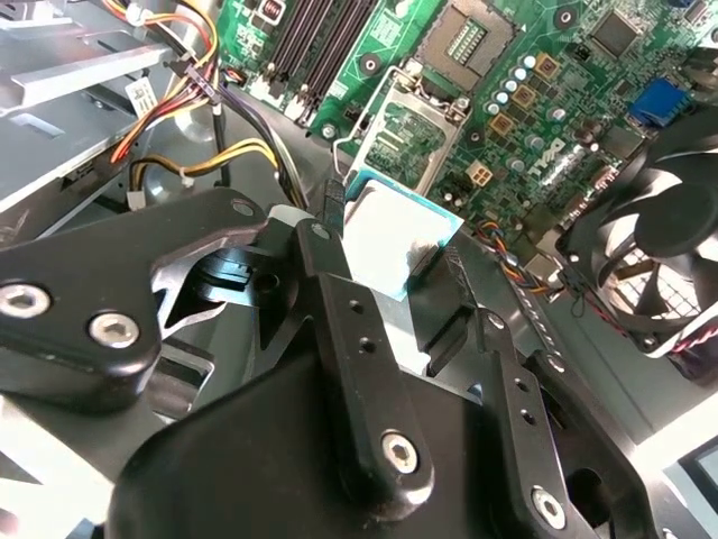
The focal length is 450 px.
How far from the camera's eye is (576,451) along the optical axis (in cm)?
10.3

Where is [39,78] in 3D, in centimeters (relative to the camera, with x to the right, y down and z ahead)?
(-9.3, -5.5, 12.8)

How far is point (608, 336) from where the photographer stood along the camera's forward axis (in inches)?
8.75

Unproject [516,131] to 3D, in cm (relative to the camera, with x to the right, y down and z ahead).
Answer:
(9.5, -8.1, 26.3)

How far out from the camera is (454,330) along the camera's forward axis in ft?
0.418

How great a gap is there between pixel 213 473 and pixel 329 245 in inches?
2.55

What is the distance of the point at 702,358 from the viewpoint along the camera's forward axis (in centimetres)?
17.0

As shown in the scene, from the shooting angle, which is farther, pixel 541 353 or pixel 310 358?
pixel 541 353

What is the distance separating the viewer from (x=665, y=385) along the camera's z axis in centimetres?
17.9

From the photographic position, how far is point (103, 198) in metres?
0.279

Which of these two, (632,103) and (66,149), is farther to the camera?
(632,103)

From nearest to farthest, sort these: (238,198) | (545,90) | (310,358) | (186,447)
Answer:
(186,447)
(310,358)
(238,198)
(545,90)

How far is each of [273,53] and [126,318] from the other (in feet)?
0.694

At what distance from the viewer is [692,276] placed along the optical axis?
0.586 feet

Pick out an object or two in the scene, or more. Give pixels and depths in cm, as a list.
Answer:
- black fan (661,246): 18.6 cm
- socket (467,39): 23.6 cm

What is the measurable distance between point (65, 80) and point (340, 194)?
0.313ft

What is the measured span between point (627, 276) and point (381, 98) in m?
0.160

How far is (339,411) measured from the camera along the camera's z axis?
69 mm
